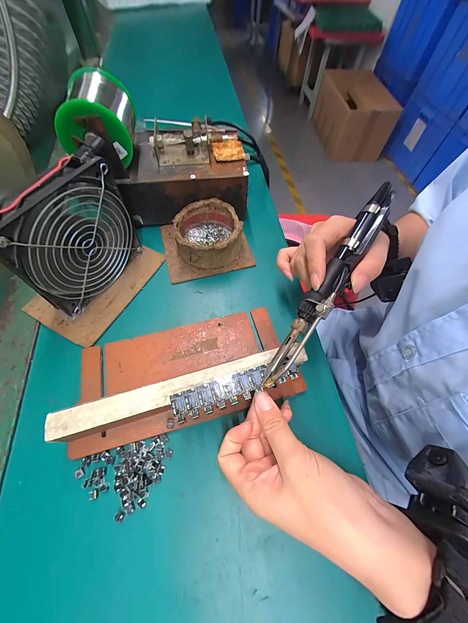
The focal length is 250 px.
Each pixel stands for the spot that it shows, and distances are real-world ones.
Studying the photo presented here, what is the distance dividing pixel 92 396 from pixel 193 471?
11.8 cm

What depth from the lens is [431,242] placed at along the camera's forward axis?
0.23 metres

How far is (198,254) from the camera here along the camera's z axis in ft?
0.94

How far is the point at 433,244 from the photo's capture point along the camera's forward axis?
22.8cm

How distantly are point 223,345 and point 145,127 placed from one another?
0.32 metres

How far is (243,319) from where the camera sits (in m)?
0.27

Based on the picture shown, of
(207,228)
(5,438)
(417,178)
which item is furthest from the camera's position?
(417,178)

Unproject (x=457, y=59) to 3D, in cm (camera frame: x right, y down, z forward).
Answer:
(118.4, -133.7, 130.6)

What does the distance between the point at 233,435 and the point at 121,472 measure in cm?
10.1

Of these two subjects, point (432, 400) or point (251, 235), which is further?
point (251, 235)

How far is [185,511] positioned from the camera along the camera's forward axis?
198mm

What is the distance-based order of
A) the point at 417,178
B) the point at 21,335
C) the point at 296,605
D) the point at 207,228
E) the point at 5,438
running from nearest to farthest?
the point at 296,605 < the point at 5,438 < the point at 21,335 < the point at 207,228 < the point at 417,178

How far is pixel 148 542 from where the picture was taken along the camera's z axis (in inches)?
7.44

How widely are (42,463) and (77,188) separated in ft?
0.78

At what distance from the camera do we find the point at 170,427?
0.22m

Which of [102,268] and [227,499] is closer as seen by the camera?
[227,499]

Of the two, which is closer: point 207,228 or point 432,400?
point 432,400

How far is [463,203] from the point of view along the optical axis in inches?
8.40

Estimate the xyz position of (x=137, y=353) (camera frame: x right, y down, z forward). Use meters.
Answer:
(-0.099, 0.044, 0.254)

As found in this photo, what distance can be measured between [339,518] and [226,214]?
1.033 ft

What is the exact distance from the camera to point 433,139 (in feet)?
4.78

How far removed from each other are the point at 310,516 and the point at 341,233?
8.25 inches

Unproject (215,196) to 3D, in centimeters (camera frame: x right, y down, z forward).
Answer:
(-2.4, -14.6, 31.4)
